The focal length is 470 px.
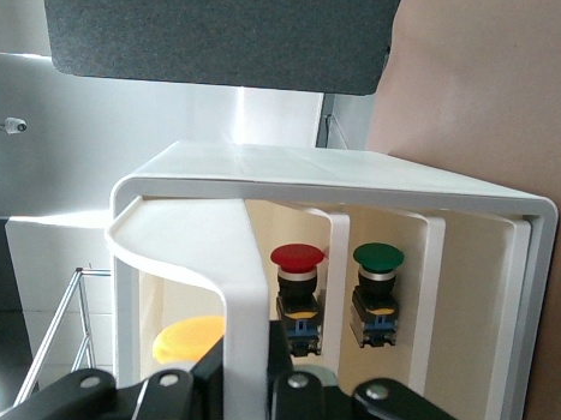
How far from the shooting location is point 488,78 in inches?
16.05

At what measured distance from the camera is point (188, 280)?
0.158 meters

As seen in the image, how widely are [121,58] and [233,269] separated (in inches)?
105.26

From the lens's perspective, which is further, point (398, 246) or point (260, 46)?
point (260, 46)

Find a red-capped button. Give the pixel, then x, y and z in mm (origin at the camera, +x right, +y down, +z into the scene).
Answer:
[296,279], at (11, 49, 337)

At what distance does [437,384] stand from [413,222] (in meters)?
0.149

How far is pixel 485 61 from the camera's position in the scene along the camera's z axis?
16.26 inches

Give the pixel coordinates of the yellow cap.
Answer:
(191, 340)

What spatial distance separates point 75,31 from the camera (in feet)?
8.000

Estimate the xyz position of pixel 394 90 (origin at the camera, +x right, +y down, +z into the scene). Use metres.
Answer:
(0.160, -0.168, 0.644)

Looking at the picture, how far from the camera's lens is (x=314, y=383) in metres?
0.118

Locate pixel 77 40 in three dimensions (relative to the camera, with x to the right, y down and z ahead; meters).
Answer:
(-1.094, -0.917, 2.463)

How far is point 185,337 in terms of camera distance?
0.228 metres

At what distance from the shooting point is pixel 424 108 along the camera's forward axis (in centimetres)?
54.0

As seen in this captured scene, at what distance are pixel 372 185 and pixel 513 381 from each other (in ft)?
0.598

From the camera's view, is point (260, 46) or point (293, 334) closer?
point (293, 334)

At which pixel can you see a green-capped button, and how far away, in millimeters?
(379, 279), 359 millimeters

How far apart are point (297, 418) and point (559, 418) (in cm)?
29.5

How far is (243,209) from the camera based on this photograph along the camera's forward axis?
0.855ft

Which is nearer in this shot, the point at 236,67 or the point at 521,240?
the point at 521,240
